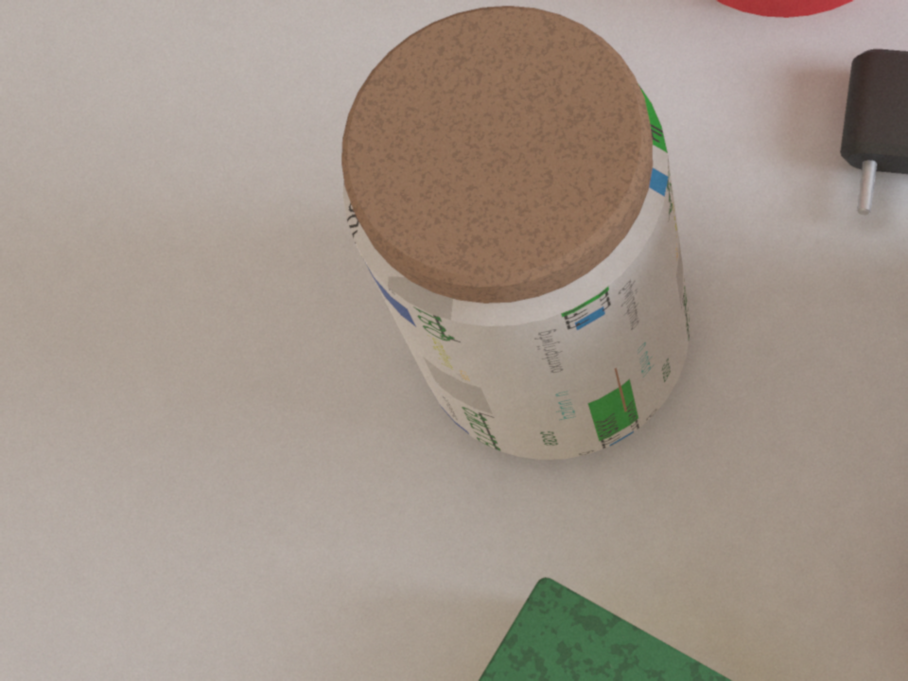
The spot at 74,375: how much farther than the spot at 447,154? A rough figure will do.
151 millimetres
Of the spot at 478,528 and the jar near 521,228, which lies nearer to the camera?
the jar near 521,228
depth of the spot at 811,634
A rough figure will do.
578 millimetres
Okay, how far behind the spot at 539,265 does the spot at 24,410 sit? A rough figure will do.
164 millimetres
